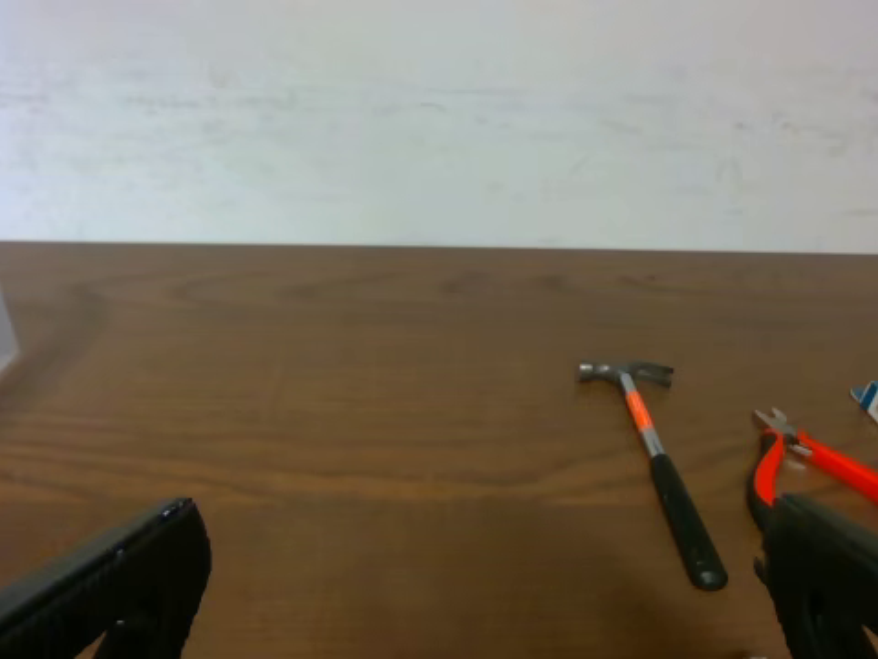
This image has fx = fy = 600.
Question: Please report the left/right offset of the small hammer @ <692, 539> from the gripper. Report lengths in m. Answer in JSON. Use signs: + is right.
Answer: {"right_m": 0.107}

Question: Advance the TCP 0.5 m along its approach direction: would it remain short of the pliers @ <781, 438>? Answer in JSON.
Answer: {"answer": false}

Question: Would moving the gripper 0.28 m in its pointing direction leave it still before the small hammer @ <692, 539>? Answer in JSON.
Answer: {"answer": false}

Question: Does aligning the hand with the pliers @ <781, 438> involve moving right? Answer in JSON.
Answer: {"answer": true}

